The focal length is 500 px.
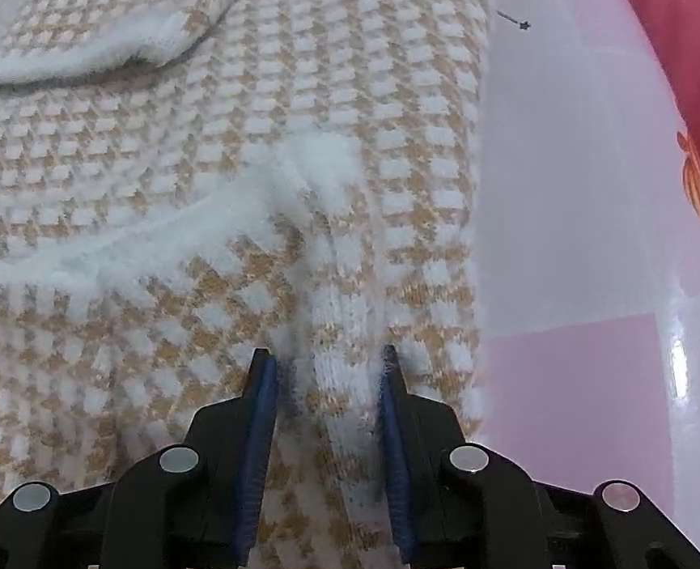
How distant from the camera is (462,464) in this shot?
77mm

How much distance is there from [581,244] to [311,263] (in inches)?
3.07

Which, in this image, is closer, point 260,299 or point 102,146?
point 260,299

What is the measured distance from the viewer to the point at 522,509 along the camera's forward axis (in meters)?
0.07

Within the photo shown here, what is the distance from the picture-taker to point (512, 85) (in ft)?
0.50

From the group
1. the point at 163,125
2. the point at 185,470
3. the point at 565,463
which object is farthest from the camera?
the point at 163,125

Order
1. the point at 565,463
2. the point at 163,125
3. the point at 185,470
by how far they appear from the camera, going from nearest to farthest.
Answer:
the point at 185,470 → the point at 565,463 → the point at 163,125

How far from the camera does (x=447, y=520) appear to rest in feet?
0.23

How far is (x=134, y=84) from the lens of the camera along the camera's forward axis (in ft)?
0.55

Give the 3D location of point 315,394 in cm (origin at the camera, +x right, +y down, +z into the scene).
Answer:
(-0.7, 2.3, 10.3)

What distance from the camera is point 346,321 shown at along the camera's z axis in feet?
0.35

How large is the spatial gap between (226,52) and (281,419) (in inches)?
5.01

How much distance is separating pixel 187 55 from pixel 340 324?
127 millimetres

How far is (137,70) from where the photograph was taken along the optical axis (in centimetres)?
16.8

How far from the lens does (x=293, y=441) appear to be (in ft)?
0.37

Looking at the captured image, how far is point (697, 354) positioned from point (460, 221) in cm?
8.3

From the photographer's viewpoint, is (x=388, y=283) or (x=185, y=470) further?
(x=388, y=283)

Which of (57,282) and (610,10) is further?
(610,10)

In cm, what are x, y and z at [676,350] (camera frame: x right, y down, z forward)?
(9.3, 2.0, 12.0)

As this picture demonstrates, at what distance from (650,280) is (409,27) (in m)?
0.11

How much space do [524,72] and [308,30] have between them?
78mm

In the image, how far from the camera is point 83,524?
6.5 centimetres

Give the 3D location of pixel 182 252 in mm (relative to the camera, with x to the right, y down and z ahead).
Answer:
(-41, -8, 117)
